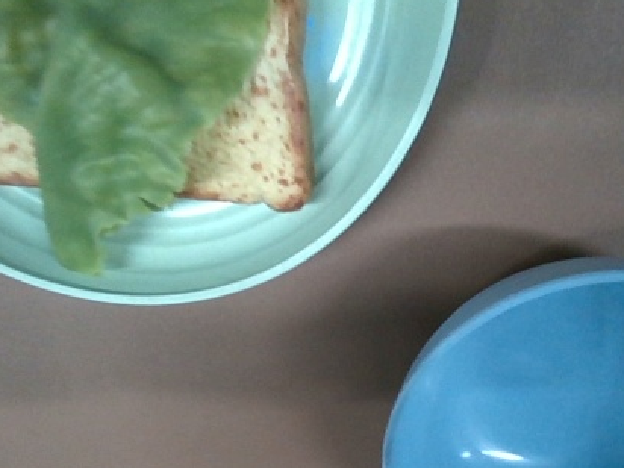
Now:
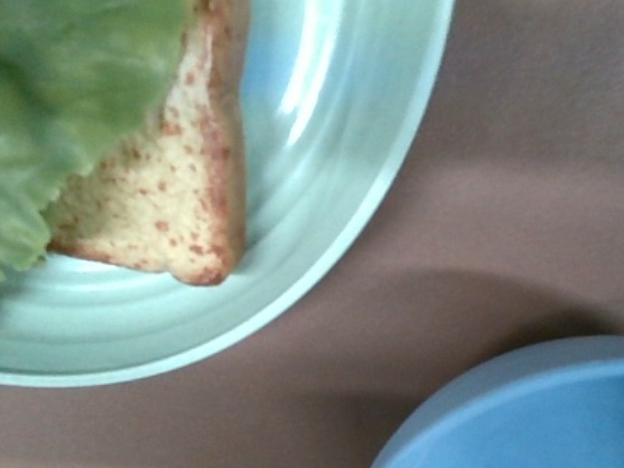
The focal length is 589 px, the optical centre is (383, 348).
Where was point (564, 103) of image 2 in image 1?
[551, 43]
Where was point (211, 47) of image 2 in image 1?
[287, 27]
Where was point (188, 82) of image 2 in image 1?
[272, 55]
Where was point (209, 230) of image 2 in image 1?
[292, 166]
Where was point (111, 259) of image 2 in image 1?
[219, 197]
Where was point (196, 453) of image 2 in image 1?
[281, 362]
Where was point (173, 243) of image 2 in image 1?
[265, 179]
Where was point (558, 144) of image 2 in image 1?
[549, 76]
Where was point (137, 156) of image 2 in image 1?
[236, 115]
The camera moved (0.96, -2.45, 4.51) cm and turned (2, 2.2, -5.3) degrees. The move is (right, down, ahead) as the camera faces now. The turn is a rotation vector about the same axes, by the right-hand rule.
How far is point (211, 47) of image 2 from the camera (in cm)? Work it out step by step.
Match in image 1: (287, 27)
Lens distortion: small
Corrected for the turn = (287, 27) rotated by (-2, -2.2, 5.3) degrees = (294, 43)
Parallax in x = 294 - 211 = 83 px
Pixels from centre = 294 - 383 = -89 px
Depth = (focal length * move right - pixels from centre * move ahead) / parallax = (589 * 0.96 - (-89) * 4.51) / 83 = (565.44 - (-401.39)) / 83 = 966.83 / 83 = 11.6 cm
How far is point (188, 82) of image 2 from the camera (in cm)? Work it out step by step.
Match in image 1: (272, 55)
Lens distortion: small
Corrected for the turn = (272, 55) rotated by (-2, -2.2, 5.3) degrees = (277, 68)
Parallax in x = 277 - 188 = 89 px
Pixels from centre = 277 - 383 = -106 px
Depth = (focal length * move right - pixels from centre * move ahead) / parallax = (589 * 0.96 - (-106) * 4.51) / 89 = (565.44 - (-478.06)) / 89 = 1043.5 / 89 = 11.7 cm
